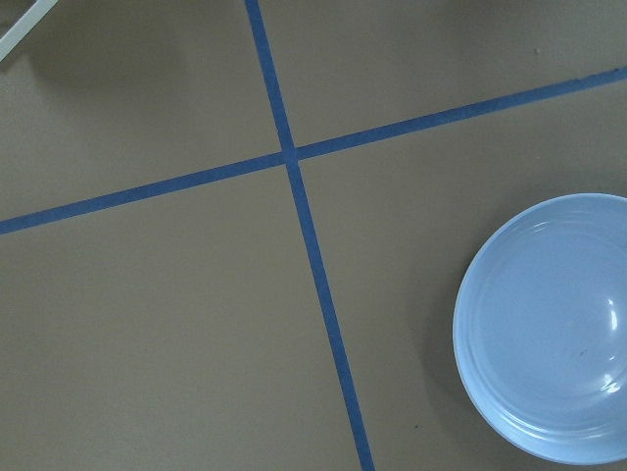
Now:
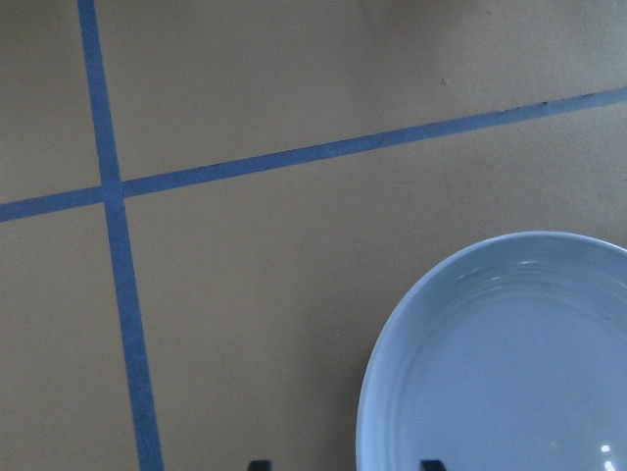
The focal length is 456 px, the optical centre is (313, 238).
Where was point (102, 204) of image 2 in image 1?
[284, 165]
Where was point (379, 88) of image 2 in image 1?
[482, 61]
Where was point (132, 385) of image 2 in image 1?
[317, 283]
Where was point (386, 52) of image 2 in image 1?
[490, 25]
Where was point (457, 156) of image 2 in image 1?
[537, 120]
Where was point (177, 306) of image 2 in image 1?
[339, 235]
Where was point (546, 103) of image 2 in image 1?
[617, 70]
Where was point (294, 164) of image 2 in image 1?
[414, 131]
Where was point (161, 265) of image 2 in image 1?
[327, 208]
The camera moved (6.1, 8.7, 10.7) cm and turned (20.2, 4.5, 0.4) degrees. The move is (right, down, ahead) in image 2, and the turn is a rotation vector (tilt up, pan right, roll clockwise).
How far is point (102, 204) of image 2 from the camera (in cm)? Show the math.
In image 1: (284, 165)
Lens distortion: small
Without the rotation = (284, 165) rotated by (-20.2, -4.5, -0.4) degrees = (247, 328)
Disparity in x = 247 - 102 = 145 px
Pixels from centre = 247 - 313 = -66 px
Depth = (focal length * move right - pixels from centre * move ahead) / disparity = (456 * 6.1 - (-66) * 10.7) / 145 = (2781.6 - (-706.2)) / 145 = 3487.8 / 145 = 24.1 cm
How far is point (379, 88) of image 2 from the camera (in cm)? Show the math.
In image 1: (482, 61)
Lens distortion: small
Without the rotation = (482, 61) rotated by (-20.2, -4.5, -0.4) degrees = (432, 231)
Disparity in y = 231 - 88 = 143 px
Pixels from centre = 231 - 238 = -7 px
Depth = (focal length * move down - pixels from centre * move ahead) / disparity = (456 * 8.7 - (-7) * 10.7) / 143 = (3967.2 - (-74.9)) / 143 = 4042.1 / 143 = 28.3 cm
